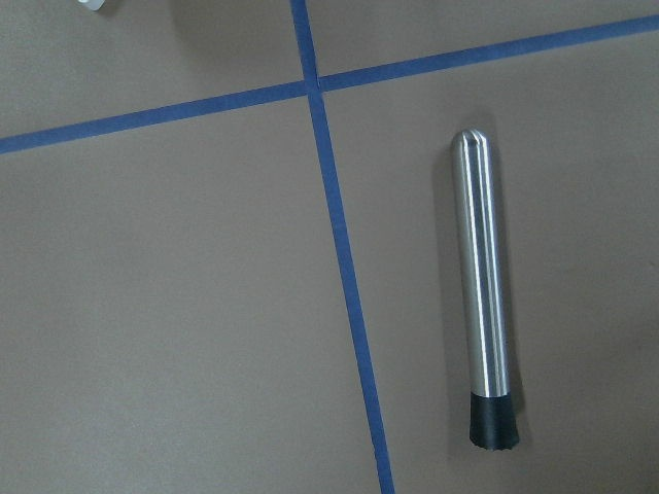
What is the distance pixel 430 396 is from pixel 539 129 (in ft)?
0.647

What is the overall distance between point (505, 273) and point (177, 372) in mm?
237

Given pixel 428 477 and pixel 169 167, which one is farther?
pixel 428 477

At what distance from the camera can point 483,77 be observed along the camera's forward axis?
313 millimetres

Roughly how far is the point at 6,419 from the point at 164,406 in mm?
113

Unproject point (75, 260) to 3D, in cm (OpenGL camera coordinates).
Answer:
(-17.3, -0.8, -32.6)

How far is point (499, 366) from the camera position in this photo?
0.316m

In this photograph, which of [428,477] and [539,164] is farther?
[428,477]

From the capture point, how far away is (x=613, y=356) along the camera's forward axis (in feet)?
1.103

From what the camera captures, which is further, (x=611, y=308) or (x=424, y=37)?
(x=611, y=308)

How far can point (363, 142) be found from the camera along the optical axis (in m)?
0.318

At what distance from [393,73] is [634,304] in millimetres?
229

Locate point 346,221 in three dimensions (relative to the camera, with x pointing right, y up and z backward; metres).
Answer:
(0.011, 0.019, -0.324)

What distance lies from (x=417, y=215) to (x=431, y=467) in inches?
7.17

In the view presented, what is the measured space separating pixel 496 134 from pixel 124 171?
249 millimetres

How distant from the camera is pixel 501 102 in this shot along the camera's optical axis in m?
0.315

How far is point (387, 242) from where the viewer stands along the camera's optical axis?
0.326 metres

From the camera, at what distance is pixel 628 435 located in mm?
343

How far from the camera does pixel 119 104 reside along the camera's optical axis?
0.314m

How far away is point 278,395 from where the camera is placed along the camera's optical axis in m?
0.338

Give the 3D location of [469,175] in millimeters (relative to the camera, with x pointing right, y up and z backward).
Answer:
(89, 47, -305)
